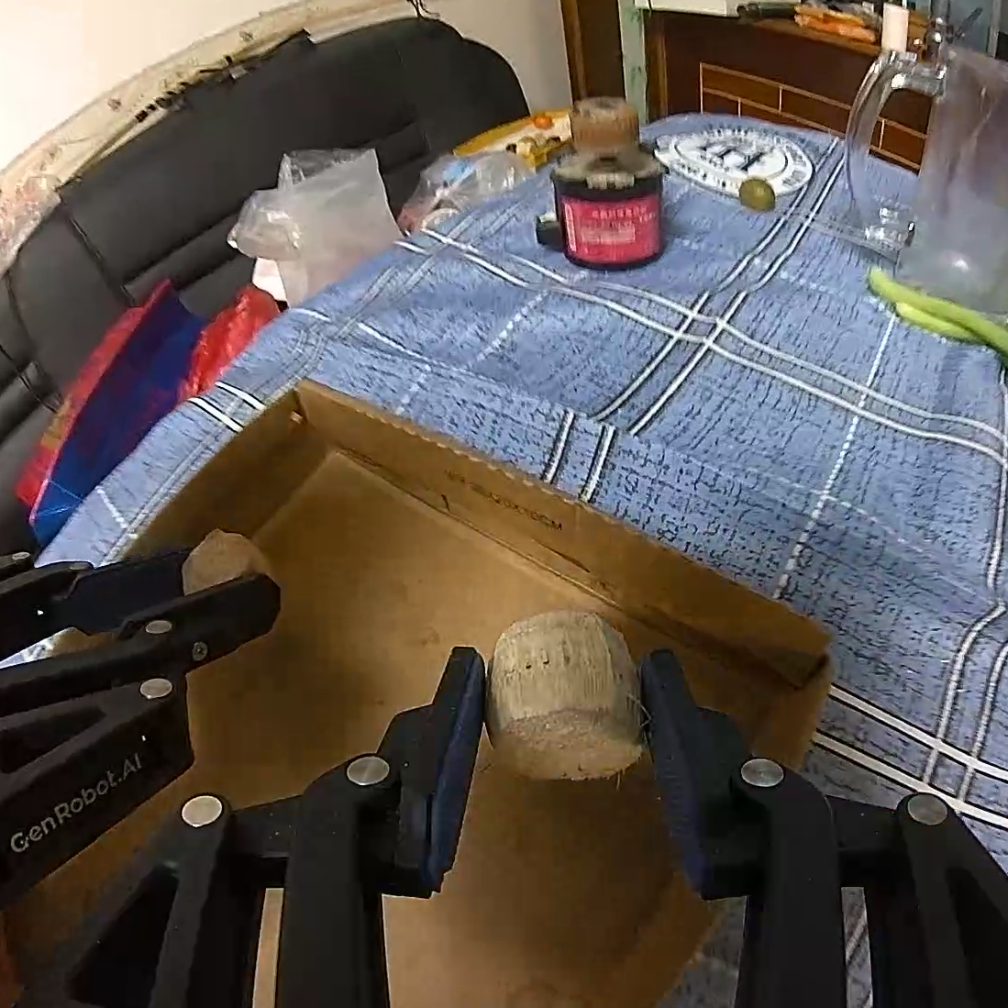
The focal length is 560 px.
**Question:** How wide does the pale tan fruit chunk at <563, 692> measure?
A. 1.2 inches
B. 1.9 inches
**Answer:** A.

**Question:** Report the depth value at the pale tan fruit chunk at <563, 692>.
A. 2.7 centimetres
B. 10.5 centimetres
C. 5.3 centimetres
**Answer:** B.

